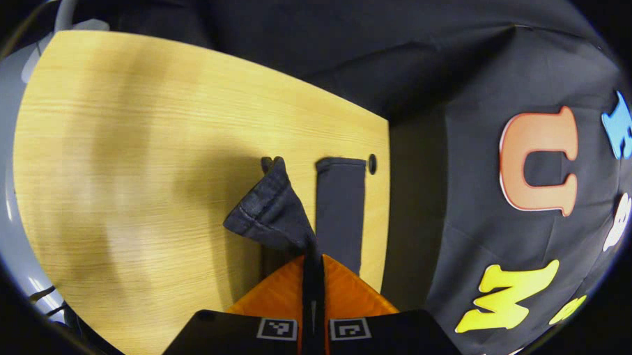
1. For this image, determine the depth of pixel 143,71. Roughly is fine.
About 14 centimetres from the camera.
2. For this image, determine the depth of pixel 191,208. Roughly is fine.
About 21 centimetres from the camera.
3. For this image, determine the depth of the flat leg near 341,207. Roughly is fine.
About 44 centimetres from the camera.
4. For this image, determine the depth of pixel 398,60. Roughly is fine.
About 61 centimetres from the camera.
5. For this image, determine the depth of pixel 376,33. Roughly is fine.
About 54 centimetres from the camera.
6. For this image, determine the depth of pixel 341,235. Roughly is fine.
About 46 centimetres from the camera.
